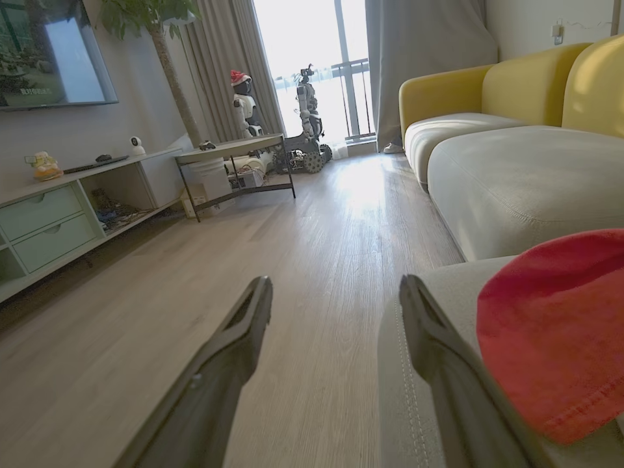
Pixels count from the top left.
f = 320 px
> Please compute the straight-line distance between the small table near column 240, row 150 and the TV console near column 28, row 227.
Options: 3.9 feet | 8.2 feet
3.9 feet
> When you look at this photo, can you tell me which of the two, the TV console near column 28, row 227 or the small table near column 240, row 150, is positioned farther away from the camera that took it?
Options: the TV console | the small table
the small table
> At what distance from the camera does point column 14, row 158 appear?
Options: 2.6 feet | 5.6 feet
5.6 feet
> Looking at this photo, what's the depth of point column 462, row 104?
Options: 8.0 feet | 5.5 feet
8.0 feet
